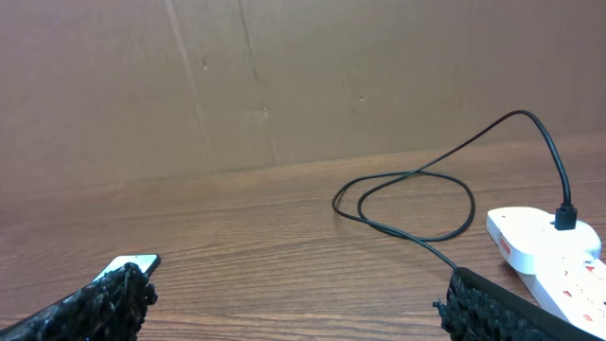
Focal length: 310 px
If the robot turns its camera a little to the right, does the phone at column 148, row 260 move toward the middle of the view?
no
Between the white adapter at column 552, row 256 and the image centre, which has the smaller pixel x-coordinate, the object or the centre?
the centre
To centre the white adapter at column 552, row 256 in the next shot, should the wrist yaw right or left?
right
If the camera were focused on the phone at column 148, row 260, would switching to the white adapter at column 552, row 256 mean focusing nearer?
yes
Suppose the picture were reflected as in a mirror. Where would the gripper sit relative to the phone at column 148, row 260, right or left?
left
